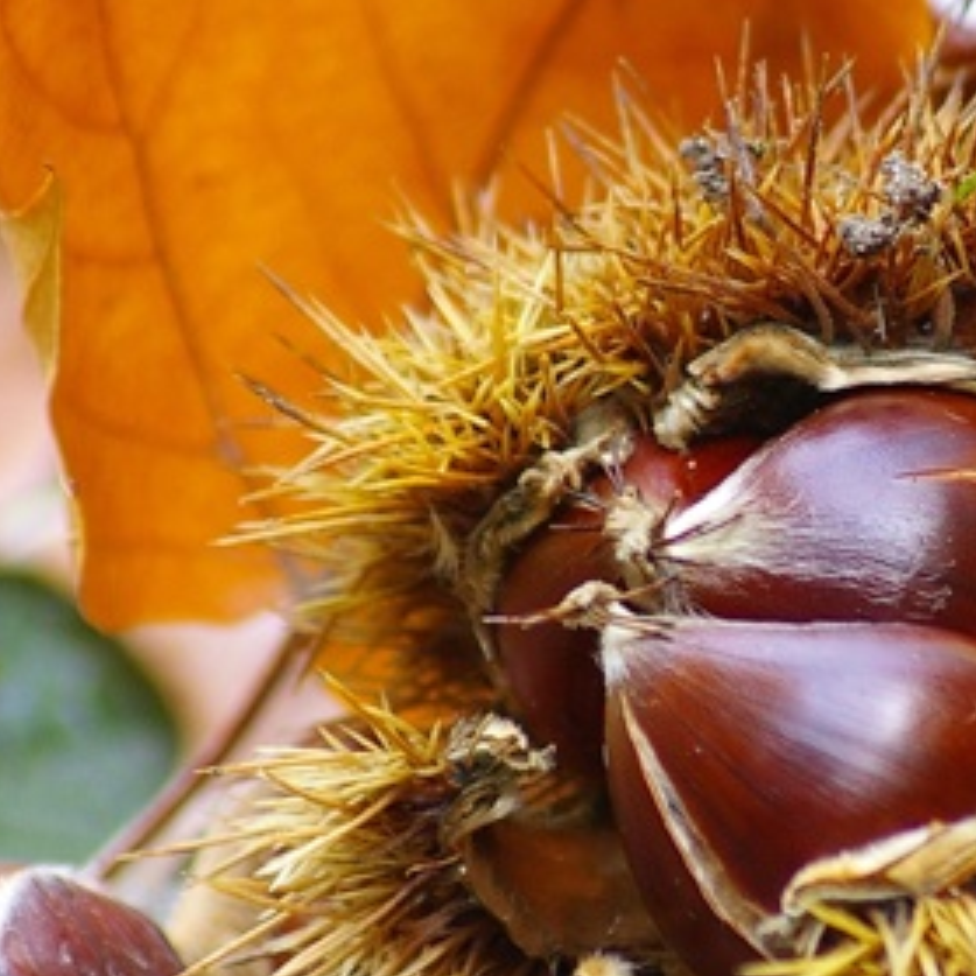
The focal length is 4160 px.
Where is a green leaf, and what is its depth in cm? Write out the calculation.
Location: (43, 729)
Endpoints: (40, 858), (47, 585)
Span in the image = sqrt((47 - 40)**2 + (858 - 585)**2) = 273 px
True span ~ 2.3 cm
Depth = focal length * true span / span in the image = 4160 * 2.3 / 273 = 35.0 cm
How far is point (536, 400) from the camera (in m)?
0.253
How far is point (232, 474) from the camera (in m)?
0.296
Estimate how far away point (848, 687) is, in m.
0.234
